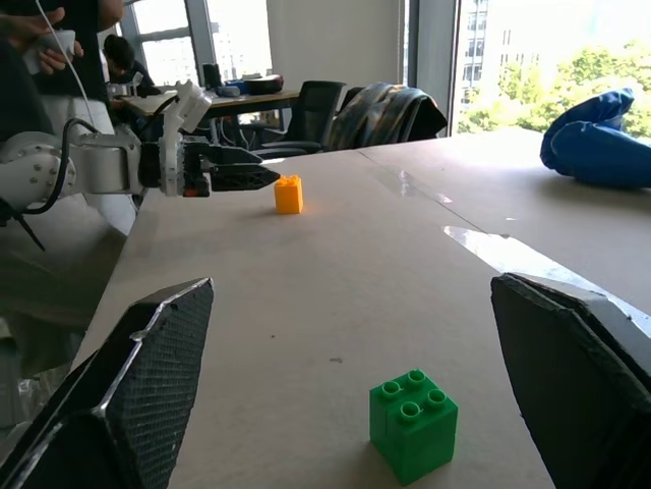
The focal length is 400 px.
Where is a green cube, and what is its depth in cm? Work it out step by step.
Pixel: (412, 413)
Opposite edges: (390, 381), (438, 466)
Size in the image = √((438 - 390)² + (466 - 381)²) = 98 px
Real size ≈ 4.7 cm
Depth = focal length · real size / size in the image = 400 · 4.7 / 98 = 19.2 cm
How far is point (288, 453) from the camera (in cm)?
21.1
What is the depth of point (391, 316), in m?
0.309
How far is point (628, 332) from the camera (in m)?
0.066
